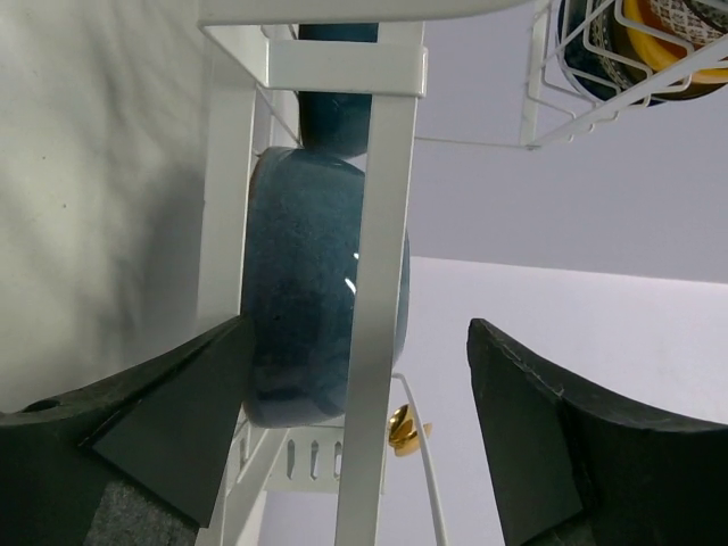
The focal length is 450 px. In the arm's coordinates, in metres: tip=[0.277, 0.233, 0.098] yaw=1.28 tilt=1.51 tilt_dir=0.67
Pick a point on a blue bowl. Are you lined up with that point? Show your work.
Blue bowl: at (307, 193)
Going straight down, the gripper lands at: (89, 305)
Gap right in the image ≈ 0.047 m
Gap up in the image ≈ -0.014 m (as if seen from straight overhead; perspective puts the point's pixel above the landing spot)
Image right, in the arm's axes = (cos(yaw), sin(yaw)) = (cos(1.28), sin(1.28)) = (0.287, 0.958)
Image up, in the arm's axes = (-sin(yaw), cos(yaw)) = (-0.958, 0.287)
Move = gap right × image right + gap up × image up = 0.047 × (0.287, 0.958) + (-0.014) × (-0.958, 0.287) = (0.027, 0.041) m
New position = tip + move = (0.277, 0.233) + (0.027, 0.041) = (0.304, 0.274) m
Distance to move = √(0.027² + 0.041²) = 0.049 m
Lined up (within 0.02 m)? 0.049 ≥ 0.02, so no
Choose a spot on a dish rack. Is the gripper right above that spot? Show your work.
Dish rack: at (330, 457)
Going straight down, the gripper lands at: (89, 305)
Gap right in the image ≈ -0.100 m (as if seen from straight overhead; perspective puts the point's pixel right of the landing spot)
Gap up in the image ≈ -0.169 m
Image right, in the arm's axes = (cos(yaw), sin(yaw)) = (cos(1.28), sin(1.28)) = (0.287, 0.958)
Image up, in the arm's axes = (-sin(yaw), cos(yaw)) = (-0.958, 0.287)
Move = gap right × image right + gap up × image up = -0.100 × (0.287, 0.958) + (-0.169) × (-0.958, 0.287) = (0.133, -0.144) m
New position = tip + move = (0.277, 0.233) + (0.133, -0.144) = (0.410, 0.089) m
Distance to move = √(0.133² + (-0.144)²) = 0.196 m
Lined up (within 0.02 m)? 0.196 ≥ 0.02, so no
